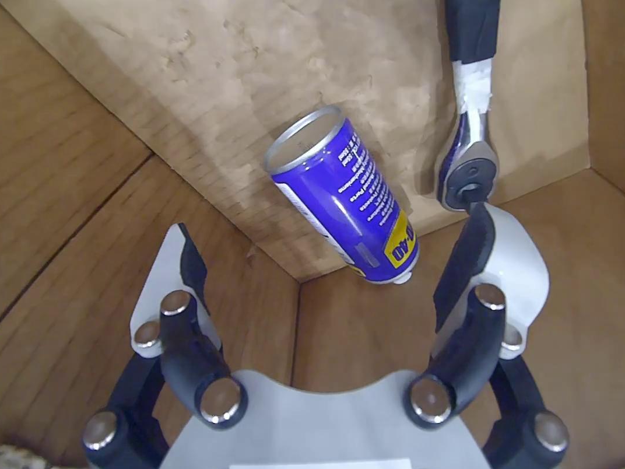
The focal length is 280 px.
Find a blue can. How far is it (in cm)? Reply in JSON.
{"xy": [320, 164], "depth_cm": 11.8}
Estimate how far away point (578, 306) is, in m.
0.123
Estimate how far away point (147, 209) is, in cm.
14.1
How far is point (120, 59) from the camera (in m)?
0.127
